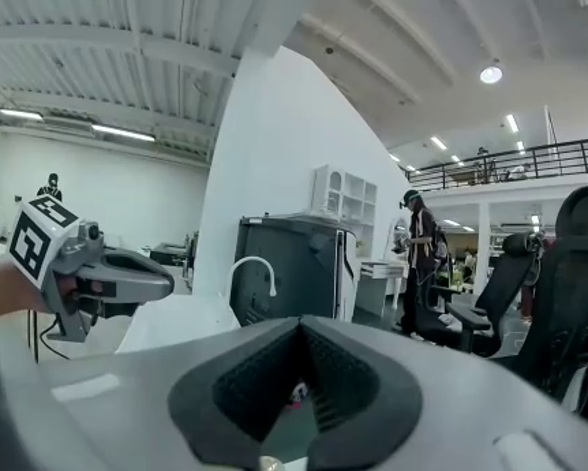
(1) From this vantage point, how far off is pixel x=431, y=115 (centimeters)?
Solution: 473.9 centimeters, roughly.
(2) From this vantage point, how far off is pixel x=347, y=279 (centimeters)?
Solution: 124.3 centimeters, roughly.
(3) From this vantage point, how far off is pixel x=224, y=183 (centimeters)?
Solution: 132.1 centimeters, roughly.
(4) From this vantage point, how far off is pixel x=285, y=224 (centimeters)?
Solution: 101.1 centimeters, roughly.
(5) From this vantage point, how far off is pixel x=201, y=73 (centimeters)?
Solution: 175.9 centimeters, roughly.
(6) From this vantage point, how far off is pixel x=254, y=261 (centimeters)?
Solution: 118.3 centimeters, roughly.
